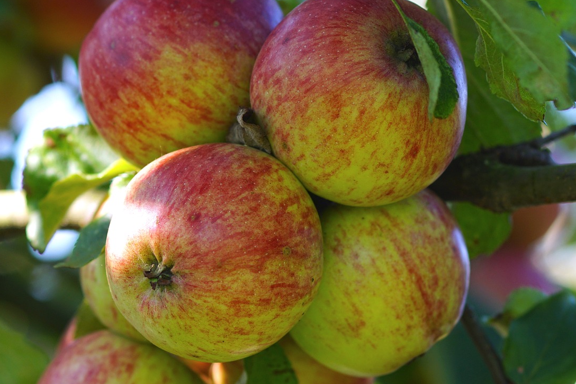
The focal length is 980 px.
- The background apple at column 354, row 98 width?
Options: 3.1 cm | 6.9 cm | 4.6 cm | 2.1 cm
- 6.9 cm
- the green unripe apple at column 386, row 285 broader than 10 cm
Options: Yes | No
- No
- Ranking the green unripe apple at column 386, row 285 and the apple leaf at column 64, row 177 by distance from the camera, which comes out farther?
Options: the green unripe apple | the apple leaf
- the apple leaf
